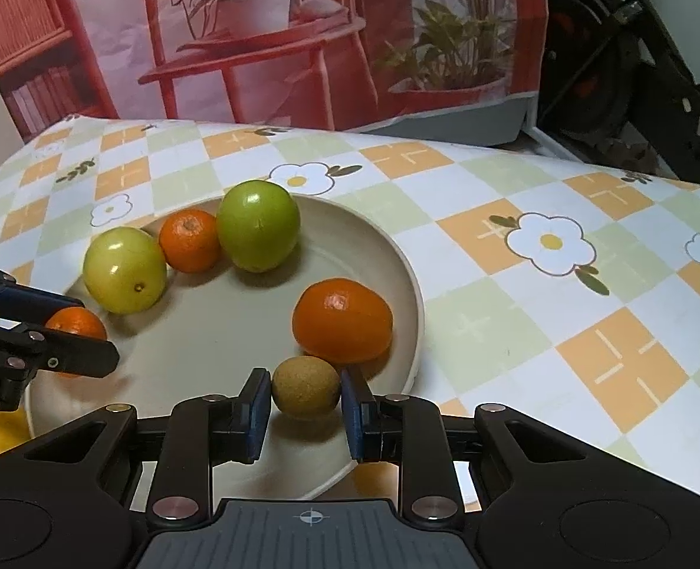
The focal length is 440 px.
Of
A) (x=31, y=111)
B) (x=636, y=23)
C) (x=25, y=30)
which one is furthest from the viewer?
(x=636, y=23)

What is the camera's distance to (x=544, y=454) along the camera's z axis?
0.256 ft

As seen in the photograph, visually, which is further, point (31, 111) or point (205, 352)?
point (31, 111)

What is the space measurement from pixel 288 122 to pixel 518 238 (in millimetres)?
747

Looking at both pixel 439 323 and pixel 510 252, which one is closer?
pixel 439 323

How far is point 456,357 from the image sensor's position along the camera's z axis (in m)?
0.20

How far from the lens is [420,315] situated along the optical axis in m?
0.18

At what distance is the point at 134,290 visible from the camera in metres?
0.21

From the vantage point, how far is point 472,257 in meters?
0.24

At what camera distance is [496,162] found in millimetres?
313

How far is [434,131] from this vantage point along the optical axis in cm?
103.4

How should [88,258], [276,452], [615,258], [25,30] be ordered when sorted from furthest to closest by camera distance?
[25,30], [615,258], [88,258], [276,452]

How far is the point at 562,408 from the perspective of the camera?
0.17 metres

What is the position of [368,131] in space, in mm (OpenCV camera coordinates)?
(46, -350, 973)

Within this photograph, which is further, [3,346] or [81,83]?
[81,83]

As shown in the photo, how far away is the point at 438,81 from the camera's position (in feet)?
3.10

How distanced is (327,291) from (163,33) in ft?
2.44

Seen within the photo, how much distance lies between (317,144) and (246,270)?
160 mm

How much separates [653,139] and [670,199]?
846mm

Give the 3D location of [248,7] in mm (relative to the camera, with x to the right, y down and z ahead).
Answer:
(-178, -517, 692)

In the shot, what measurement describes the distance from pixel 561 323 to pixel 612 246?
0.08 metres

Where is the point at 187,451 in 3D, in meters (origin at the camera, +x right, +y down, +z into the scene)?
(-0.029, 0.031, 0.073)

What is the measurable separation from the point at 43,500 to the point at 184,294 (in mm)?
198
